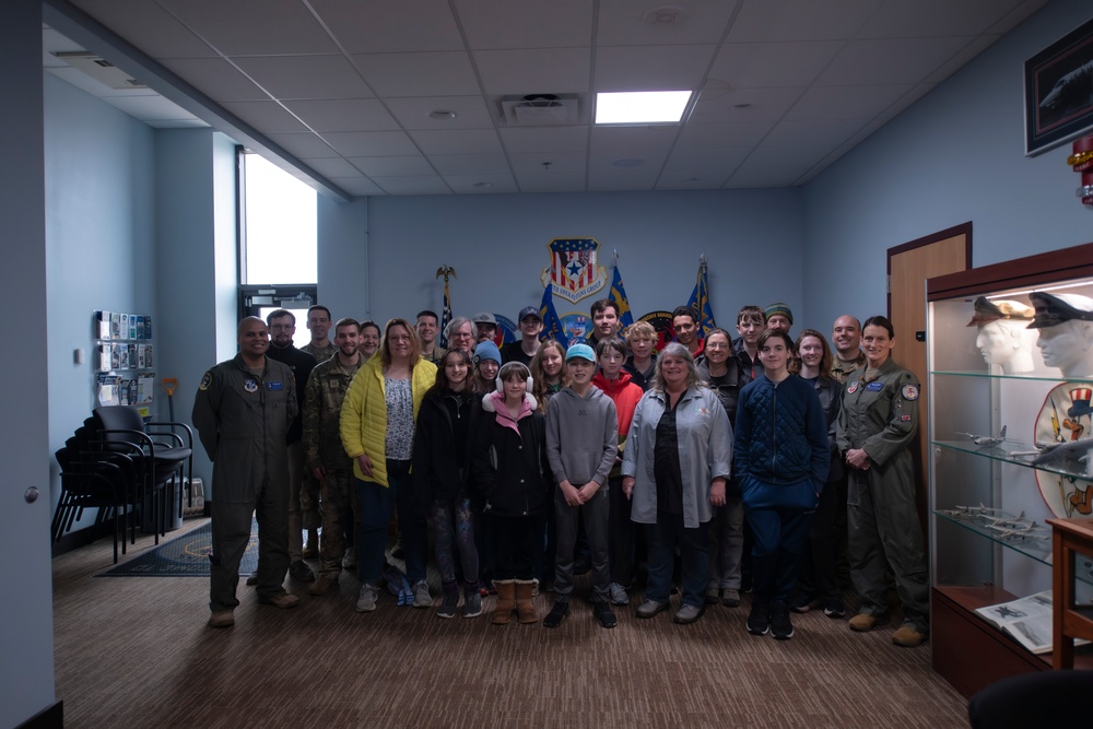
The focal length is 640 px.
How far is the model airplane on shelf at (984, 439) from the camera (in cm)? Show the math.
Edges: (957, 436), (1006, 428)
Physical size: about 21.4 cm
Size in the image = sqrt((1006 - 957)^2 + (436 - 428)^2) = 50 px
Distance from the camera = focal length * physical size / size in the image = 640 * 21.4 / 50 = 273.9 cm
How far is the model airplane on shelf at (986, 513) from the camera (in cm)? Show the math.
Edges: (937, 510), (1024, 513)
Physical size: about 38.2 cm
Size in the image = sqrt((1024 - 937)^2 + (513 - 510)^2) = 87 px
Distance from the camera = focal length * physical size / size in the image = 640 * 38.2 / 87 = 281.0 cm
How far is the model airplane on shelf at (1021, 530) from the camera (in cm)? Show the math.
Edges: (988, 528), (1048, 526)
Physical size: about 23.8 cm
Size in the image = sqrt((1048 - 988)^2 + (528 - 526)^2) = 60 px
Distance from the camera = focal length * physical size / size in the image = 640 * 23.8 / 60 = 253.9 cm
